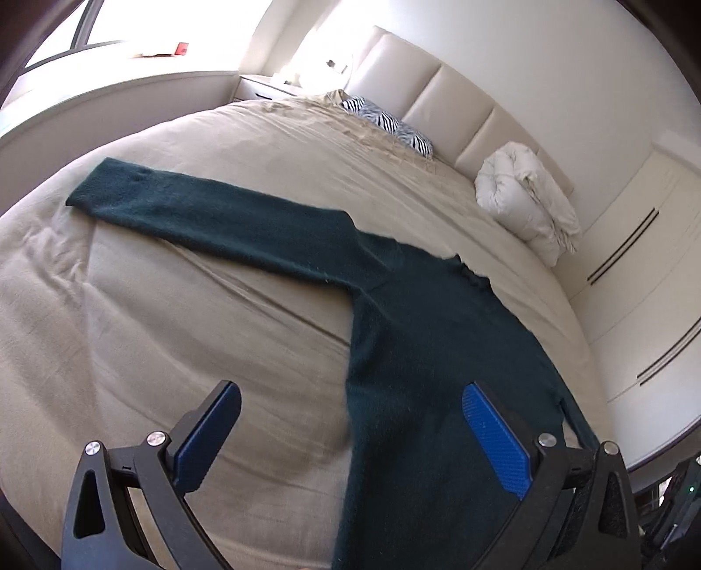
[request] Need the farther of the sweater at (x=415, y=342) and the beige bedsheet at (x=175, y=307) from the camera.
[reply] My answer is the sweater.
[request] What's the extra depth of pixel (x=264, y=81) beyond pixel (x=368, y=204)?
[reply] Roughly 0.714 meters farther from the camera.
[request] Is pixel (x=414, y=433) out past 0.1 meters from the camera?
[reply] yes
[request] What is the distance between the camera and pixel (x=462, y=274)?
[reply] 0.461 meters or so.
[request] Estimate the depth separation of pixel (x=558, y=315) relative to pixel (x=348, y=314).
[reply] By about 0.532 meters.
